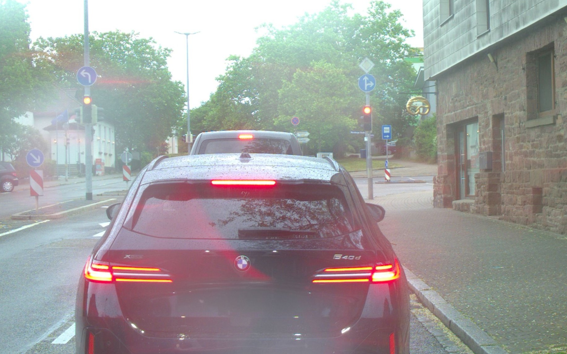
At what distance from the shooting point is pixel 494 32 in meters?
21.4

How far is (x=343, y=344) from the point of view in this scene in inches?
209

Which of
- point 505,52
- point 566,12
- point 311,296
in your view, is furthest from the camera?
point 505,52

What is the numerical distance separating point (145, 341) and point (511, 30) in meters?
15.5

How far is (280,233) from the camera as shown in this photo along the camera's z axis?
17.4ft

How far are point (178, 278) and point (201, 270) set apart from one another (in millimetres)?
118

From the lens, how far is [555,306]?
984 centimetres

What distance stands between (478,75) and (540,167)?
4974 millimetres

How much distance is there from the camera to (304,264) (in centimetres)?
529

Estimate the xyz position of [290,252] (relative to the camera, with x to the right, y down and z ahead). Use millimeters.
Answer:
(33, 376, 5325)

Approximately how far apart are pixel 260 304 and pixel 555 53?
14.4 m

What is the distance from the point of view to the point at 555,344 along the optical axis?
26.1 feet

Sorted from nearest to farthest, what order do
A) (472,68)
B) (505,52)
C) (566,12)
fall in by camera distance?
(566,12), (505,52), (472,68)

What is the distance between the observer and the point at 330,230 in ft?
17.4

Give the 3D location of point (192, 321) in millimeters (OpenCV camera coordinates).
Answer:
(-449, 710, 5257)

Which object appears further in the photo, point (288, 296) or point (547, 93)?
point (547, 93)

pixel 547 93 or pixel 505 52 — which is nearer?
pixel 547 93

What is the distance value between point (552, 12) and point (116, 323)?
1321 cm

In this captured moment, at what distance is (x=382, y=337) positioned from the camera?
528 cm

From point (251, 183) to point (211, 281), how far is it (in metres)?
0.53

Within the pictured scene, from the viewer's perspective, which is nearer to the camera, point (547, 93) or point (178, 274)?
point (178, 274)

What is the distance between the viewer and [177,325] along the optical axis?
529cm

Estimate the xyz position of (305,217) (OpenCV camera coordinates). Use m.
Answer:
(0.11, 0.20, 5.34)
